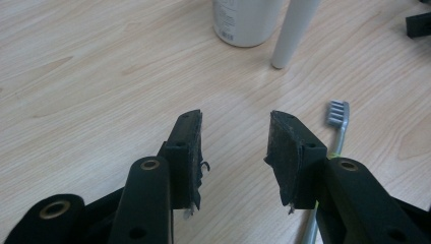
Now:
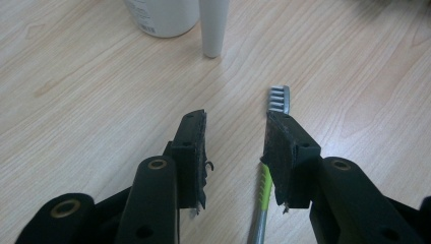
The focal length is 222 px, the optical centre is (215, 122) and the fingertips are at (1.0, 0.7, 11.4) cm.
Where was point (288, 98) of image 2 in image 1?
[347, 112]
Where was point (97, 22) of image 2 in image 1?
[182, 27]
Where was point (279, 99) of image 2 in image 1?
[339, 111]
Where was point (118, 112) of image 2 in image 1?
[189, 98]
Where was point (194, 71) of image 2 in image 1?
[260, 77]
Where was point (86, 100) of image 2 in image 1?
[164, 84]
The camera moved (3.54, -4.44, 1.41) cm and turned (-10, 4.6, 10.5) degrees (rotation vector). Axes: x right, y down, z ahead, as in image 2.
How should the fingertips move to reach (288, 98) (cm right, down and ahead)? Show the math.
Match in image 1: (347, 112)
Lens distortion: small
Without the rotation = (347, 112) rotated by (10, -4.6, -10.5) degrees = (320, 52)
Shift in y = 52 - 98 = -46 px
Pixels from centre = 52 - 122 = -70 px
Depth = (focal length * move down - pixels from centre * move ahead) / shift = (222 * (-4.44) - (-70) * 1.41) / (-46) = (-985.68 - (-98.7)) / (-46) = -886.98 / (-46) = 19.3 cm
Right of the camera = (x - centre x) * depth / focal length = (288 - 215) * 19.3 / 222 = 6.3 cm
Down from the camera = (y - centre y) * depth / focal length = (98 - 122) * 19.3 / 222 = -2.1 cm
From the fingertips = (right, down, depth) - fingertips = (6.3, -2.1, 19.3) - (1.0, 0.7, 11.4) = (5.3, -2.8, 7.9) cm
Between the fingers? no
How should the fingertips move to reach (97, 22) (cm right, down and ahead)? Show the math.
Match in image 1: (182, 27)
Lens distortion: small
Without the rotation = (182, 27) rotated by (10, -4.6, -10.5) degrees = (137, -15)
Shift in x = 137 - 97 = 40 px
Pixels from centre = 137 - 215 = -78 px
Depth = (focal length * move right - pixels from centre * move ahead) / shift = (222 * 3.54 - (-78) * 1.41) / 40 = (785.88 - (-109.98)) / 40 = 895.86 / 40 = 22.4 cm
Right of the camera: about -12.1 cm
Down from the camera: about -10.2 cm
From the fingertips = (right, down, depth) - fingertips = (-12.1, -10.2, 22.4) - (1.0, 0.7, 11.4) = (-13.1, -10.9, 11.0) cm
Between the fingers? no
